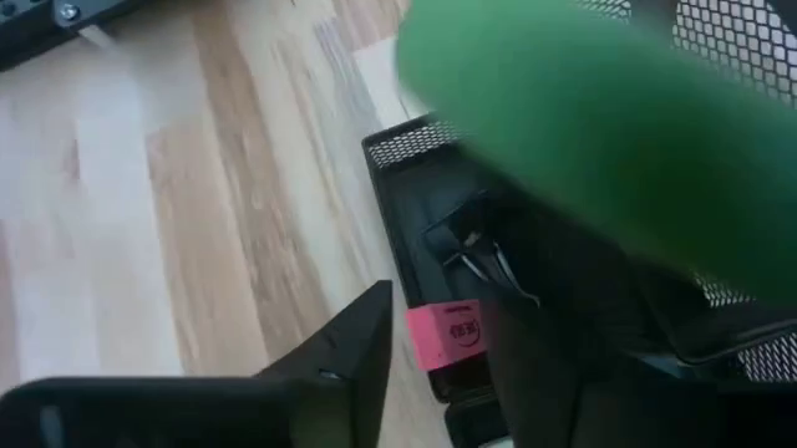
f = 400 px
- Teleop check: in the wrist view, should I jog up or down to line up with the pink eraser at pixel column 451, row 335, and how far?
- 2.8 centimeters down
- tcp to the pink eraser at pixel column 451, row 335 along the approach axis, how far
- 2.1 centimeters
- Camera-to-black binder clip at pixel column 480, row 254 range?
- 16.9 centimeters
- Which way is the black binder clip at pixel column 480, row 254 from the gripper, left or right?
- right
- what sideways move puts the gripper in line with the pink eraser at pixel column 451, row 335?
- 0.8 centimeters to the right
